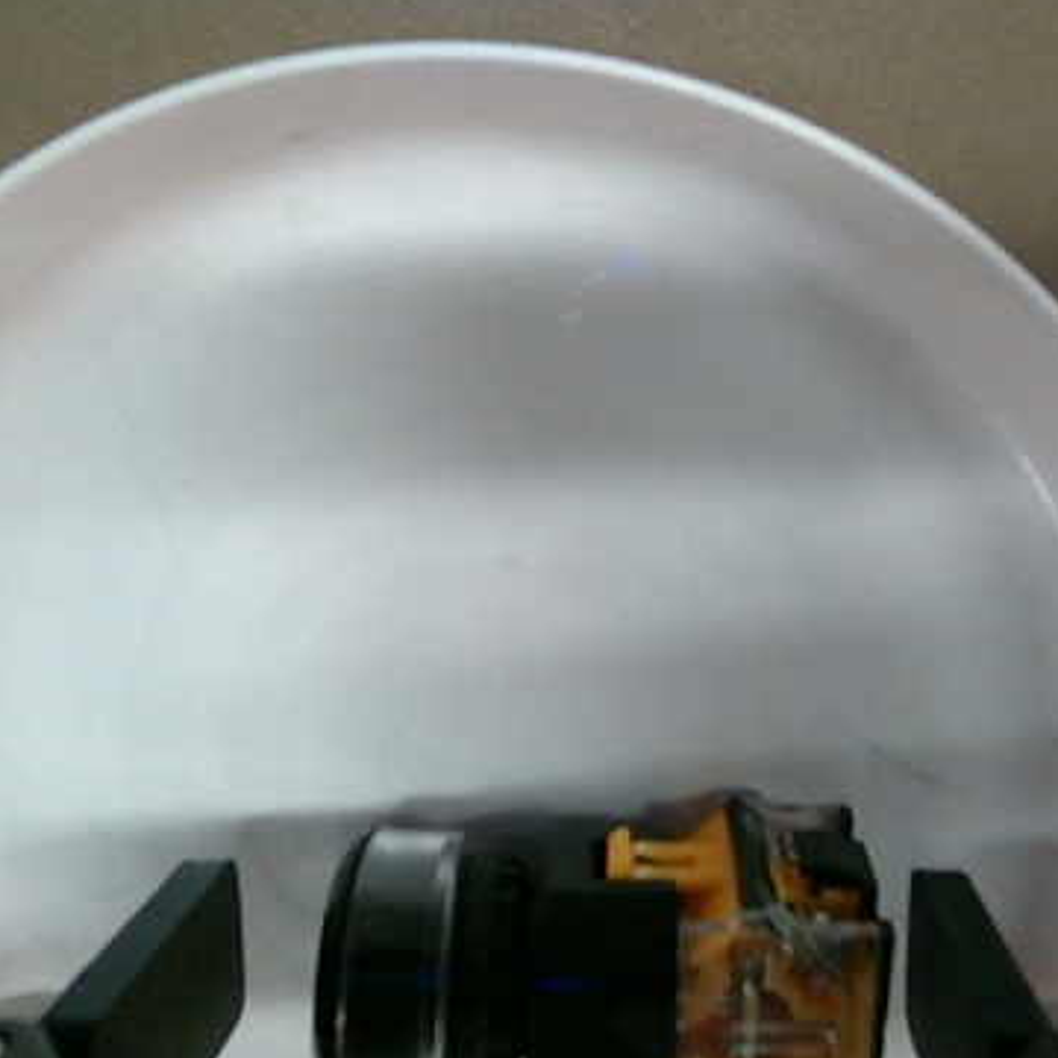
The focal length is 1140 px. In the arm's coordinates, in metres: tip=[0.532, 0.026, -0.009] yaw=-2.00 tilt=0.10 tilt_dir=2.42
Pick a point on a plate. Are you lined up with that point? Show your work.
Plate: pixel (471, 427)
Where the gripper would land: (584, 897)
Gap right in the picture: about -0.012 m
Gap up in the picture: about 0.069 m
Picture right, in the arm's axes = (cos(yaw), sin(yaw)) = (cos(-2.00), sin(-2.00)) = (-0.416, -0.909)
Picture up, in the arm's axes = (-sin(yaw), cos(yaw)) = (0.909, -0.416)
Move = gap right * picture right + gap up * picture up = -0.012 * (-0.416, -0.909) + 0.069 * (0.909, -0.416) = (0.068, -0.018) m
Target = tip + move = (0.532, 0.026) + (0.068, -0.018) = (0.600, 0.008) m
Distance to move = sqrt(0.068^2 + (-0.018)^2) = 0.070 m
Lined up (within 0.02 m)? 0.070 >= 0.02, so no
